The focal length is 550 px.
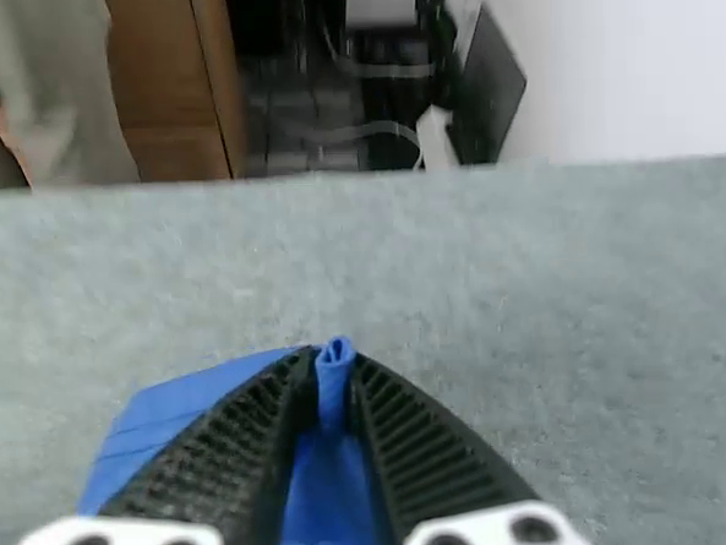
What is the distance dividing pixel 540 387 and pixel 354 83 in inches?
46.19

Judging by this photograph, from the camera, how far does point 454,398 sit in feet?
1.132

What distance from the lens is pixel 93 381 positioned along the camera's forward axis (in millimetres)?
350

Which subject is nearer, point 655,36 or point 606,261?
point 606,261

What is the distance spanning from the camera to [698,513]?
0.313 meters

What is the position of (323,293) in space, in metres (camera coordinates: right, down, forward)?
(-0.027, 0.014, 0.380)

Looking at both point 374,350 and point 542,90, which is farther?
point 542,90

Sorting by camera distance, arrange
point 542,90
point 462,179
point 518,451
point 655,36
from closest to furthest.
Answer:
point 518,451
point 462,179
point 655,36
point 542,90

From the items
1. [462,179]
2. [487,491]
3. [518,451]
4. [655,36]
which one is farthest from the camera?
[655,36]

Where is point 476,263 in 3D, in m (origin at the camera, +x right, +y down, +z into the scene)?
(0.081, -0.006, 0.393)

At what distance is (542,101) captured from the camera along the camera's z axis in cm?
85.9

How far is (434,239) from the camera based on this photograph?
0.402 meters

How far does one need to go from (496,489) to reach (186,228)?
35.5 centimetres

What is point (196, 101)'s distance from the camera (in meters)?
0.970

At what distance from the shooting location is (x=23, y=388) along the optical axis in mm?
348

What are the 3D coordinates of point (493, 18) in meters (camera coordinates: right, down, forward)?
(0.231, -0.447, 0.979)

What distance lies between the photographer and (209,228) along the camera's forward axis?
1.328 ft

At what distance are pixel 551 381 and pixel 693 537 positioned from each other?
109mm

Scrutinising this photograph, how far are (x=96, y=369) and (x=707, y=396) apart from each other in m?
0.381

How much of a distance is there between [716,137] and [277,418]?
58.2 cm

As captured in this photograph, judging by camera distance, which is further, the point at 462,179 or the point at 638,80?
the point at 638,80

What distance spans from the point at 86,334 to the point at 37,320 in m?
0.036

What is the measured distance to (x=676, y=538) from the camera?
0.307 m
